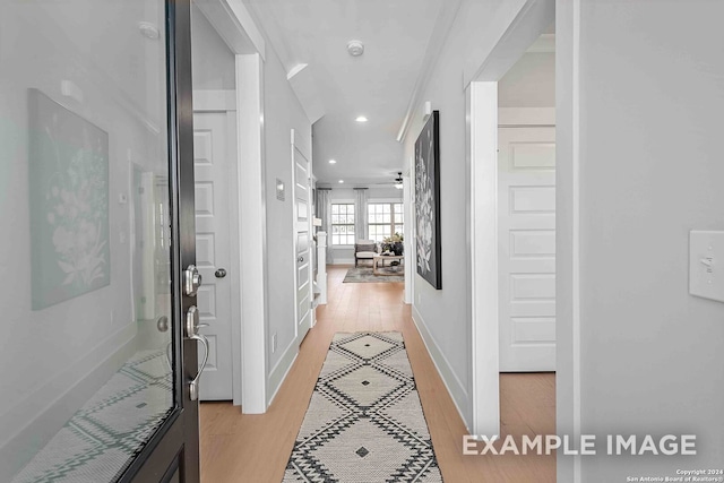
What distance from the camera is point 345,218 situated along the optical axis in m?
11.9

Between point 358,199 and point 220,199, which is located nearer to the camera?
point 220,199

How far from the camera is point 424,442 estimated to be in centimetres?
200

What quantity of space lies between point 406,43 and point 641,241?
2458mm

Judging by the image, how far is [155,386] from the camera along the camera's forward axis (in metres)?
0.94

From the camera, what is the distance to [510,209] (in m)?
2.93

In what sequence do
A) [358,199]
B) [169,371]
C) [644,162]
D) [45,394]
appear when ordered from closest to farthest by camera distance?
[45,394] → [644,162] → [169,371] → [358,199]

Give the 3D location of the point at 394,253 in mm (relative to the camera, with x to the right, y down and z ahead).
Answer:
(849, 328, 10062)

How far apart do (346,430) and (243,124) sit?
188 centimetres

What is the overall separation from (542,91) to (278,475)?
2.91 m

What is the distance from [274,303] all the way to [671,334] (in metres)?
2.29

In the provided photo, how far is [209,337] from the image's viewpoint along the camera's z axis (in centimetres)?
248

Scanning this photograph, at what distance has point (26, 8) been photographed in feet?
1.95

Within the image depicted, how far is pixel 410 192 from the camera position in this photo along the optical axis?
17.9 feet

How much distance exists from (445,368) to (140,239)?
2338 millimetres

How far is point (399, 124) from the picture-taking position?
5035 millimetres

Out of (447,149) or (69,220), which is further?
(447,149)

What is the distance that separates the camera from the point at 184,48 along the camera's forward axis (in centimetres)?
106

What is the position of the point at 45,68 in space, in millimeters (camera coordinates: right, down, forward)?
(-521, -285, 629)

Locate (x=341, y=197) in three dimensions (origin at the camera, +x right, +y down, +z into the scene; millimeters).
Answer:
(-646, -1361, 11789)

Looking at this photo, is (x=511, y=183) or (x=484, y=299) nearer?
(x=484, y=299)

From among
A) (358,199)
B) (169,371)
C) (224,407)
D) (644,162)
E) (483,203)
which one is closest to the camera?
(644,162)

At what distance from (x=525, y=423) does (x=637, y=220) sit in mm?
1765
